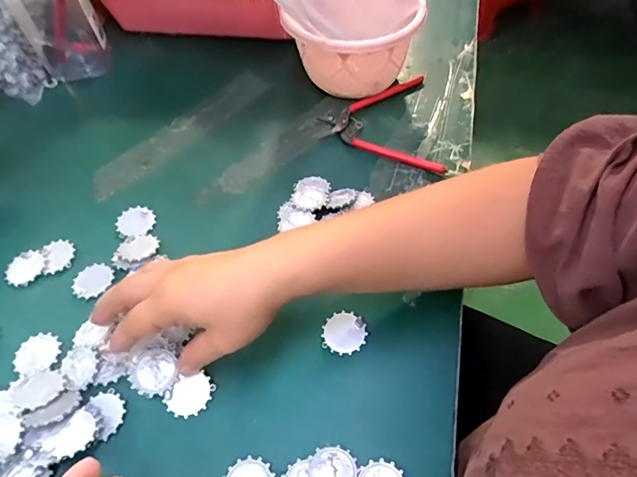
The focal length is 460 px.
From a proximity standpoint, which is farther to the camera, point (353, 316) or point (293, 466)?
point (353, 316)

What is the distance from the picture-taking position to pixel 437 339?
0.350m

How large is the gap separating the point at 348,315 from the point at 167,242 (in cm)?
17.7

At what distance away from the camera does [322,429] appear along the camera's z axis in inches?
12.53

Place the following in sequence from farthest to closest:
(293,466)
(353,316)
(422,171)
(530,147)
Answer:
(530,147) > (422,171) > (353,316) > (293,466)

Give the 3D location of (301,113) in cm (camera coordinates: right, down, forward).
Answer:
(-1.8, -13.7, 50.8)

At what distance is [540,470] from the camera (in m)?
0.205

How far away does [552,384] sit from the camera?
23.0 centimetres

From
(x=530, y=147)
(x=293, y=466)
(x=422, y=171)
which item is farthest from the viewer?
(x=530, y=147)

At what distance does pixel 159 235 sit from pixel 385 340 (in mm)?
223

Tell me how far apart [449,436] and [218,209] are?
0.913ft

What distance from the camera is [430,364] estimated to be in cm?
34.1

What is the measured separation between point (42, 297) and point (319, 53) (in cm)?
33.5

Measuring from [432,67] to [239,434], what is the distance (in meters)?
0.453

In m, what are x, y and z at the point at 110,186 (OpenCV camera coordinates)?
(-0.202, -0.051, 0.462)

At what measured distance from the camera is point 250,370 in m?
0.344

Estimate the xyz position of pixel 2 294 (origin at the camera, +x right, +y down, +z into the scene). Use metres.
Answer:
(-0.261, 0.047, 0.398)

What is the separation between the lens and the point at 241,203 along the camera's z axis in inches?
17.38

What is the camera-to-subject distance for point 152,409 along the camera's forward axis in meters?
0.333

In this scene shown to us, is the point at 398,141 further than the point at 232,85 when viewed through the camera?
No

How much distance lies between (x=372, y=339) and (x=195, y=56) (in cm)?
43.1

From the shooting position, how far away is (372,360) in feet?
1.131
